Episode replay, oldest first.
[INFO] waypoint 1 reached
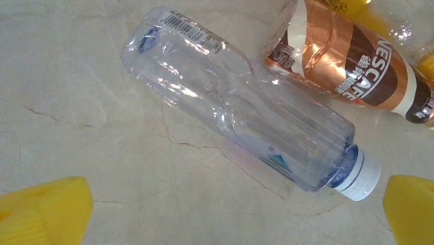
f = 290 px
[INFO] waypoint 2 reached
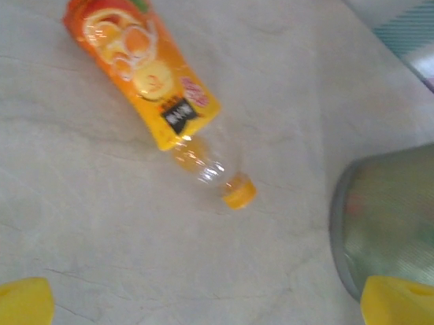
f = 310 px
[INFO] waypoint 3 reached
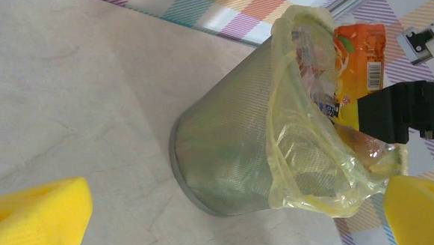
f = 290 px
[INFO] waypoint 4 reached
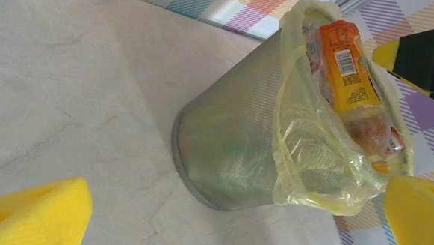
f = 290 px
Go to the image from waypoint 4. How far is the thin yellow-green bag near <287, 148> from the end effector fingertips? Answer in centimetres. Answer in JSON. {"value_cm": 24}
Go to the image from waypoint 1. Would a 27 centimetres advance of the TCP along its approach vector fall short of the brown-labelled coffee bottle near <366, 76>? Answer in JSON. {"value": false}
